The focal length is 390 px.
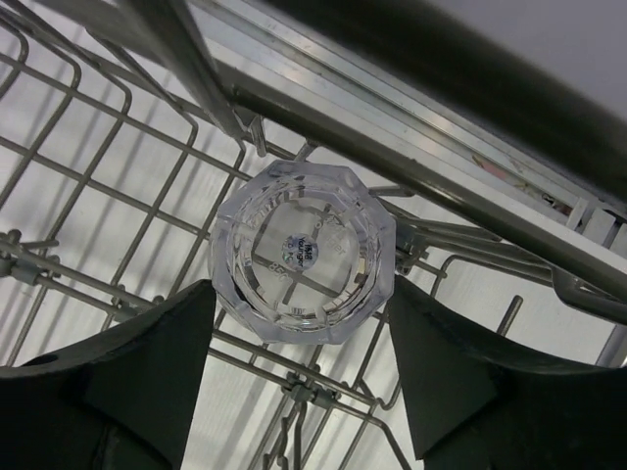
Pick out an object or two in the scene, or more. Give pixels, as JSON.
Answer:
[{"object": "clear tumbler", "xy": [304, 253]}]

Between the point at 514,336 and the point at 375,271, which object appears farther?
the point at 514,336

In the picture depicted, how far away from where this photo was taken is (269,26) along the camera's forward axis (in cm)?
25.6

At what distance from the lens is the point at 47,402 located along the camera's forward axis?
0.056 metres

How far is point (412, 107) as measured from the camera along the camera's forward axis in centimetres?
27.3

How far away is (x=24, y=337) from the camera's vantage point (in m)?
0.239

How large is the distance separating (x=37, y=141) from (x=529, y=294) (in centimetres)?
34.2

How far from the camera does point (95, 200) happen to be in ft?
0.790

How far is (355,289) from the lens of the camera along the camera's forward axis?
151 mm

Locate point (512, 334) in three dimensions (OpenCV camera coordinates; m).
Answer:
(0.149, 0.073, 0.290)

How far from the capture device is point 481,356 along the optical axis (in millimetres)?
74

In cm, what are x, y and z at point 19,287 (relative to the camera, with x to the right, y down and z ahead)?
(-18.4, 3.1, 23.8)

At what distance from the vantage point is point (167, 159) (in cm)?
24.3

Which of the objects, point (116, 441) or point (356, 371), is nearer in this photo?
point (116, 441)

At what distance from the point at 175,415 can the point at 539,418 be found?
91mm

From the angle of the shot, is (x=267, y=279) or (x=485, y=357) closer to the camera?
(x=485, y=357)

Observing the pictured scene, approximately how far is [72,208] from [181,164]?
2.81 inches

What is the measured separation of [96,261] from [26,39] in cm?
13.4
